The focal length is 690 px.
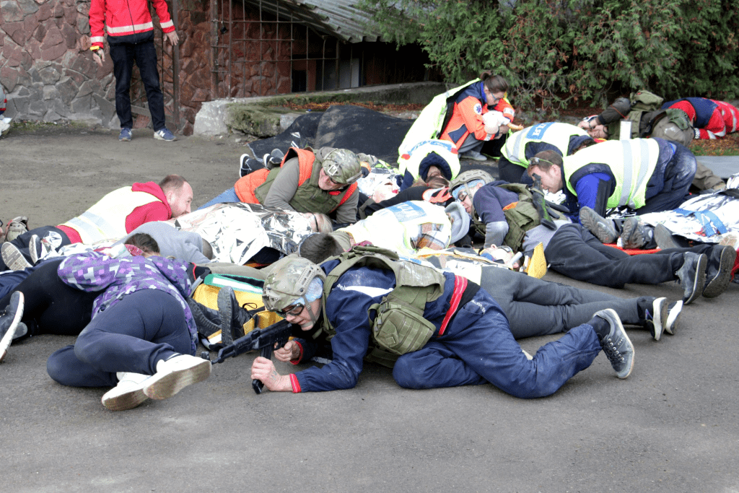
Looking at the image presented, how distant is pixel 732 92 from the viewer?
29.0 feet

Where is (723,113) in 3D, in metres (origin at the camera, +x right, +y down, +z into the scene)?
(4.00, -1.50, 7.79)

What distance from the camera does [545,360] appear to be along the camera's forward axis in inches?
109

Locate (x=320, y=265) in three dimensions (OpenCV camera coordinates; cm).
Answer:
(-21, 8, 296)

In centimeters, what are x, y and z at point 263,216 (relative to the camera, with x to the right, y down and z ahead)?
(-66, -18, 428)

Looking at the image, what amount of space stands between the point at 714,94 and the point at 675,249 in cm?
588

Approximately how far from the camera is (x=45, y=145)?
305 inches

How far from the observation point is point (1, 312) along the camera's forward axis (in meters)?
3.19

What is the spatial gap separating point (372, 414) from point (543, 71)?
6.26 m

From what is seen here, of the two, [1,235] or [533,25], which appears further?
[533,25]

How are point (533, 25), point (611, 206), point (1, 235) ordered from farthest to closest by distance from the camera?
point (533, 25)
point (611, 206)
point (1, 235)

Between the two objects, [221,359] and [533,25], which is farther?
[533,25]

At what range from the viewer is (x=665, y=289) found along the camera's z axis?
4.21 metres

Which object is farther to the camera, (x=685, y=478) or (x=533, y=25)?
(x=533, y=25)

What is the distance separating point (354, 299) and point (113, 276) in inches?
40.3

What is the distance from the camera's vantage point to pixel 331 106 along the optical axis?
24.2 ft

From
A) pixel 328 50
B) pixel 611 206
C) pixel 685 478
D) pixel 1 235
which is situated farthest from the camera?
pixel 328 50

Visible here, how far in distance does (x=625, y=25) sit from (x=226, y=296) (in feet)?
19.9

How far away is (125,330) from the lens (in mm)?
2600

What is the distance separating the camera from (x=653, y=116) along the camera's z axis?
6660mm

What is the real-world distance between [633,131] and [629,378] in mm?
4412

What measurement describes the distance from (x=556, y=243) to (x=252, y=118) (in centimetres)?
492

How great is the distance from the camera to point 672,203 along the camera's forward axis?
512cm
